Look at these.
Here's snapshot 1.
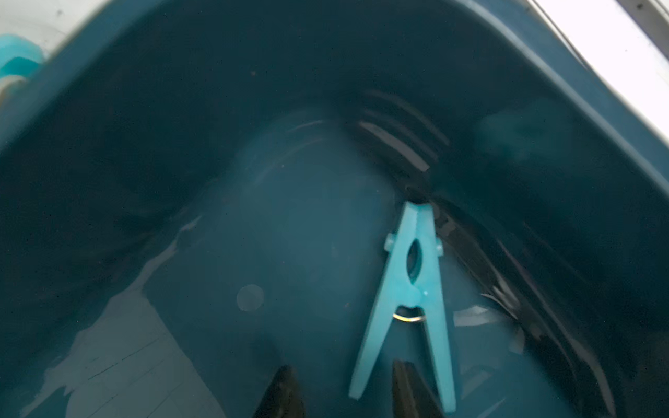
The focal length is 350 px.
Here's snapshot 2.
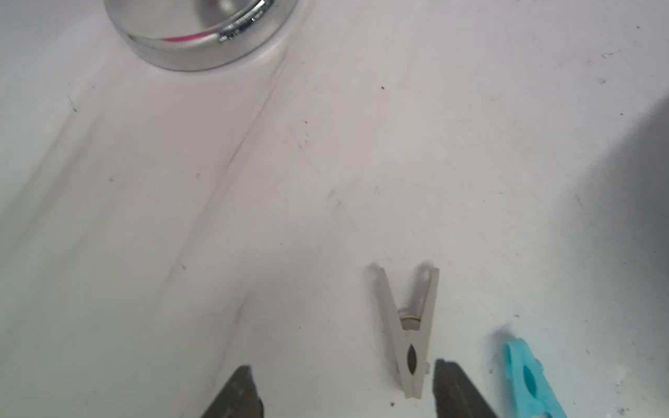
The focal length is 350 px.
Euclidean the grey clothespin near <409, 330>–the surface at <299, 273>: 6.1 centimetres
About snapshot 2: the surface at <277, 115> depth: 21.5 centimetres
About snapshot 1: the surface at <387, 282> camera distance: 10.3 centimetres
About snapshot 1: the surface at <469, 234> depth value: 10.2 centimetres
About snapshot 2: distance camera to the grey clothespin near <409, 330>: 17.5 centimetres
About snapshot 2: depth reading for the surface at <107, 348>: 19.5 centimetres
